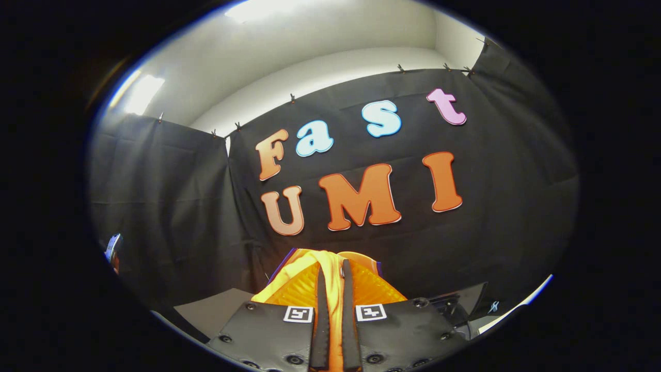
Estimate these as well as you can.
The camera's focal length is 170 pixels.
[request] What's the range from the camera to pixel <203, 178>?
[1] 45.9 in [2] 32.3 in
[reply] [2] 32.3 in
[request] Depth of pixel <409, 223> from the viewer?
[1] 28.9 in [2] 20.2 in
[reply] [1] 28.9 in
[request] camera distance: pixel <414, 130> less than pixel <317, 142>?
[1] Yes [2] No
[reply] [1] Yes
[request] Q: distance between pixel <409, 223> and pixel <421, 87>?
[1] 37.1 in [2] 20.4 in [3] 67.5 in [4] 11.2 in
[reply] [1] 37.1 in
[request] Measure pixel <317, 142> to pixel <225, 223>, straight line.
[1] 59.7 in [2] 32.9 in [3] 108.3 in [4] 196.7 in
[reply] [2] 32.9 in
